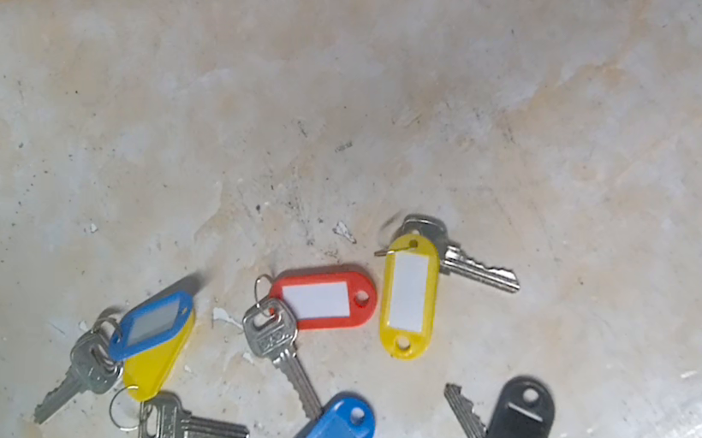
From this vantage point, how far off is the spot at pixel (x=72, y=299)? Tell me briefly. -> Close to 28.7 cm.
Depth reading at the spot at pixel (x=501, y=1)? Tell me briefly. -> It's about 23.7 cm away.
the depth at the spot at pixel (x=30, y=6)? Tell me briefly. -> Approximately 29.5 cm.
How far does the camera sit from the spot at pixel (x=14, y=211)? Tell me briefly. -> Roughly 29.7 cm.
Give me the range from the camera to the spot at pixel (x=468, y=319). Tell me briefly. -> Somewhere near 23.7 cm.
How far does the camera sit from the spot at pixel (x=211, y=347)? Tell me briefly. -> Roughly 26.7 cm from the viewpoint.
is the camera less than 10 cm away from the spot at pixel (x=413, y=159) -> no
